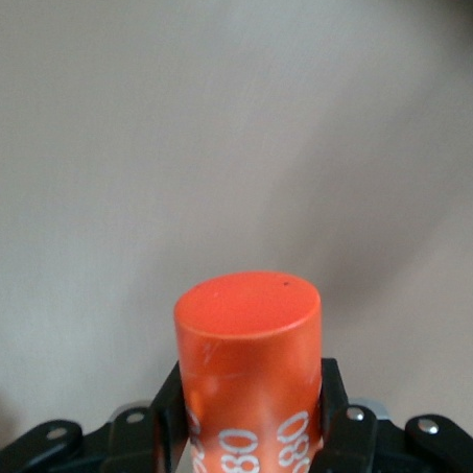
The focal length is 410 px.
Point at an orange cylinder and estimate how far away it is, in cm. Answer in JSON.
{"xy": [249, 327], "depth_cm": 11.2}
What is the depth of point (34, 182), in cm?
21.3
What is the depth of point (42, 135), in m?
0.208
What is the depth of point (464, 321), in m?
0.238
